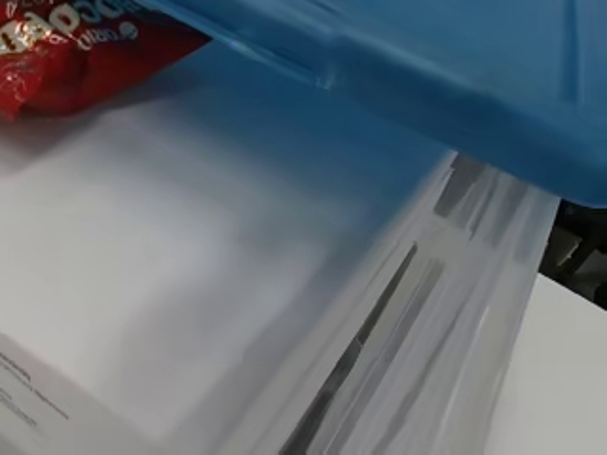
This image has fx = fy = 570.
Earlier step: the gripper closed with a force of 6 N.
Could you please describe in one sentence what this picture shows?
The picture is a close-up of a shiny packet with lettering lying on a pale surface, next to a clear plastic-looking edge and beneath a large smooth object at the top.

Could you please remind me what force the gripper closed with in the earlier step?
The gripper closed with a force of 6 N.

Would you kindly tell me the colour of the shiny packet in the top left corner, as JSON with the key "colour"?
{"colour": "red"}

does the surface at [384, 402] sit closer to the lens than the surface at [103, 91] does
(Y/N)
N.

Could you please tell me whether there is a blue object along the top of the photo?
Yes, there is a blue object along the top of the photo.

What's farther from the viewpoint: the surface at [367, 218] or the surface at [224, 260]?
The surface at [367, 218].

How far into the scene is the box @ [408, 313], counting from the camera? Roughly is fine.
Approx. 17 in.

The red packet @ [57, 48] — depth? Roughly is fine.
Approx. 8 in.

